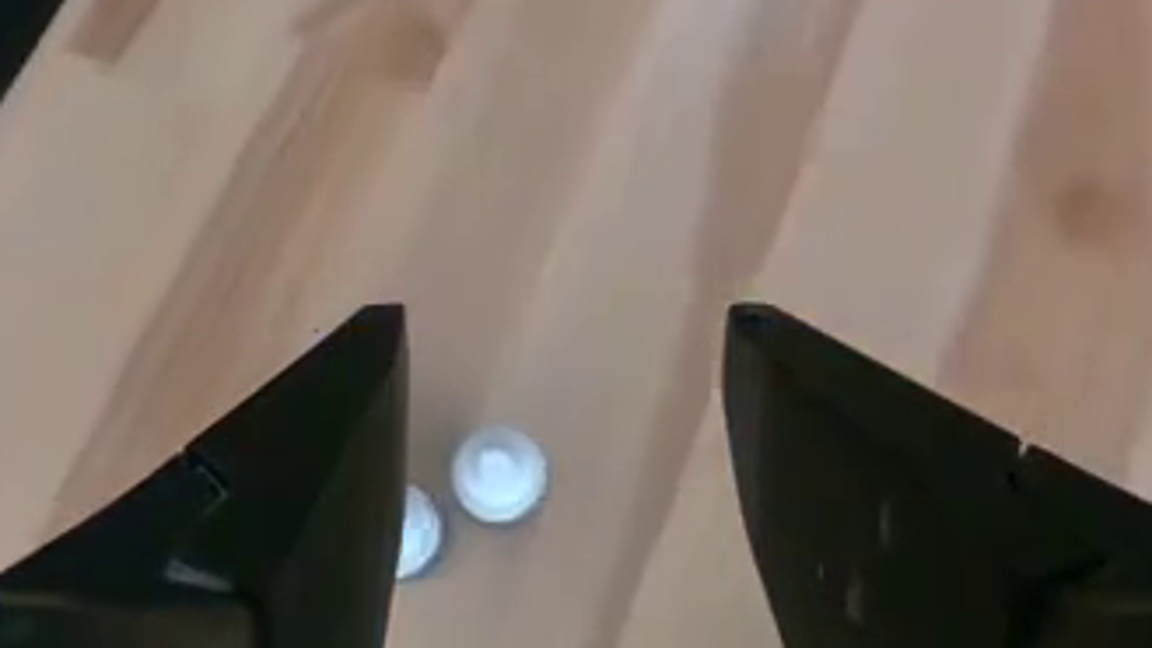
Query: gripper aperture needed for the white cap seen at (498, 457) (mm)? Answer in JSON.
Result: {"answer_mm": 18}
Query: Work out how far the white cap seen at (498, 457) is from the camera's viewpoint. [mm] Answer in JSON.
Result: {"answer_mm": 204}
